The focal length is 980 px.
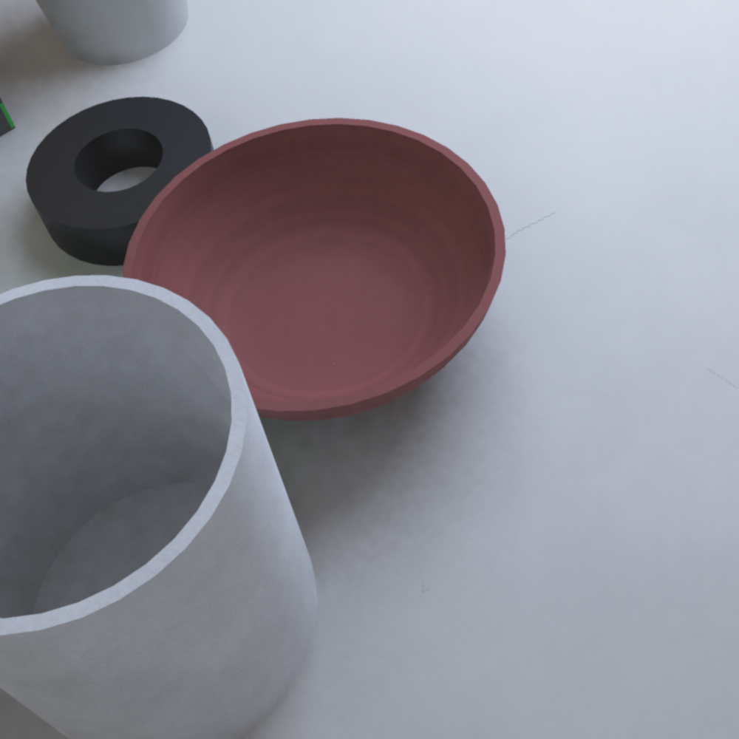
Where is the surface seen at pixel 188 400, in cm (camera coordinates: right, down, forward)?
(-4.5, 0.8, 24.5)

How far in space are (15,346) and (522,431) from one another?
14.4cm

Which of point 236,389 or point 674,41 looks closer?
point 236,389

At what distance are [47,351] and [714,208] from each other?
22.3cm

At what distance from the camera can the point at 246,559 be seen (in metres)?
0.199

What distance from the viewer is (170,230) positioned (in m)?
0.315

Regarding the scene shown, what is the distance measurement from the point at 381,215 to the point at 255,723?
0.167 metres

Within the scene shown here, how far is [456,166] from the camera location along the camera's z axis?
12.10 inches

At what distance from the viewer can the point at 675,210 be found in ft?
1.091

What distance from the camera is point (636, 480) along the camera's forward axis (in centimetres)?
27.7

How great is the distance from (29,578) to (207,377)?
3.41 inches

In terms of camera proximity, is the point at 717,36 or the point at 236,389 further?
the point at 717,36

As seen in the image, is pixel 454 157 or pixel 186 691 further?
pixel 454 157

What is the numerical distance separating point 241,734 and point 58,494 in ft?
0.263

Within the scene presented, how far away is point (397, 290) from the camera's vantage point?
32.0 cm

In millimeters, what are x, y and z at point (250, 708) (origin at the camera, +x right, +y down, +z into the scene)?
(-29, 83, 239)

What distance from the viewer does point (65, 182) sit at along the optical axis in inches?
13.52

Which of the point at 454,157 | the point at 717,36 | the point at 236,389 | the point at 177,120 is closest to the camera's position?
the point at 236,389

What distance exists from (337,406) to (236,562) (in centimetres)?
7.3

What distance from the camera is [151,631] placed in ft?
0.605

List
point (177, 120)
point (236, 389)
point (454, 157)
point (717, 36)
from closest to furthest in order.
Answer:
point (236, 389) < point (454, 157) < point (177, 120) < point (717, 36)

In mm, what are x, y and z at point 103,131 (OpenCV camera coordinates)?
(-97, -87, 357)

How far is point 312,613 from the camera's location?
25.8 centimetres
